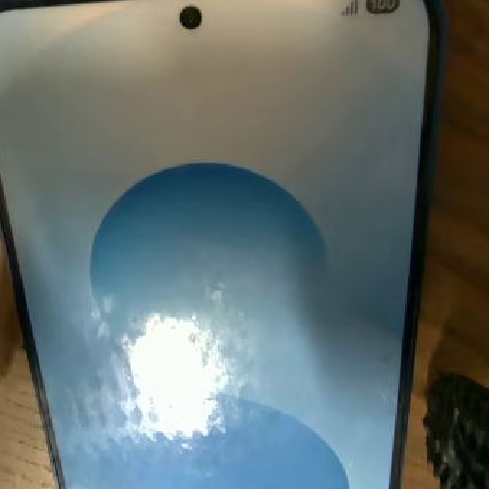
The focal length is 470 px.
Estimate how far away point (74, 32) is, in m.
0.08
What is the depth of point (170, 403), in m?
0.10
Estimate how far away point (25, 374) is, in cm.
10.5
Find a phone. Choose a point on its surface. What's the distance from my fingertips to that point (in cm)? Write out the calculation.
Where the fingertips would meet: pixel (202, 396), depth ≈ 9.5 cm
Phone: pixel (208, 108), depth ≈ 8.0 cm
Forward = object depth − fingertip depth = 8.0 − 9.5 = -1.5 cm
Right of the fingertips ≈ 0.1 cm
Down from the fingertips ≈ -5.4 cm
Total distance = √(forward² + right² + down²) = √((-1.5)² + 0.1² + (-5.4)²) = 5.6 cm
